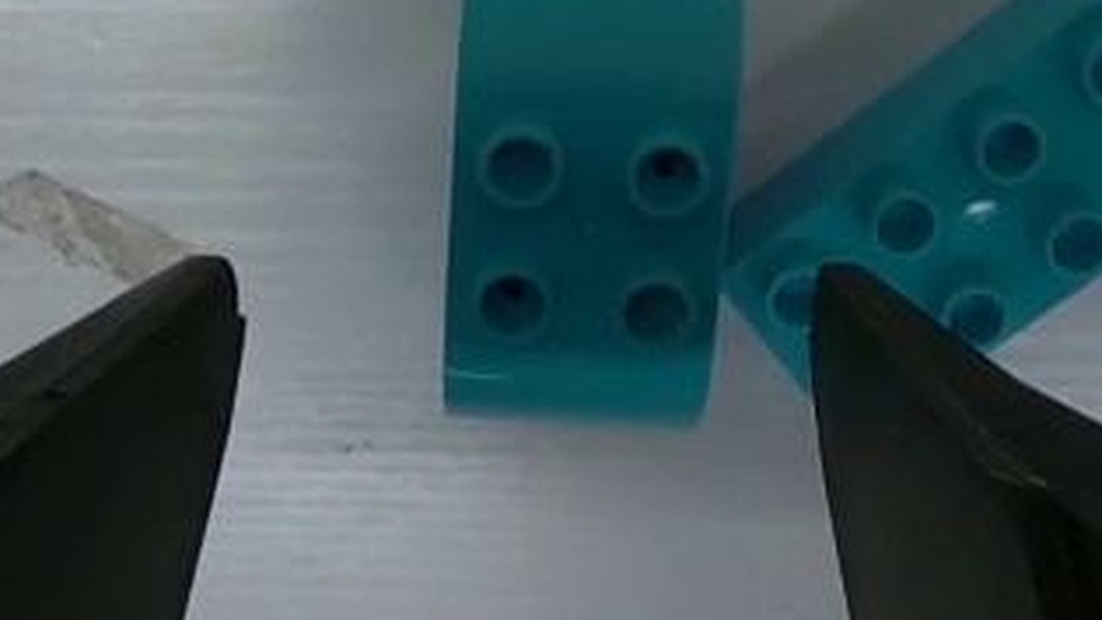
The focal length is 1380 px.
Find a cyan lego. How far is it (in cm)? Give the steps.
Location: (1051, 141)
Edge pixels: (893, 91), (1049, 311)
Apparent span = sqrt((1049 - 893)**2 + (311 - 91)**2) = 270 px
Real span ~ 3.5 cm
Distance from the camera = focal length * real span / apparent span = 1380 * 3.5 / 270 = 17.9 cm
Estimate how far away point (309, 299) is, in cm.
19.7
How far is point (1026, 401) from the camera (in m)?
0.102
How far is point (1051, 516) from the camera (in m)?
0.080
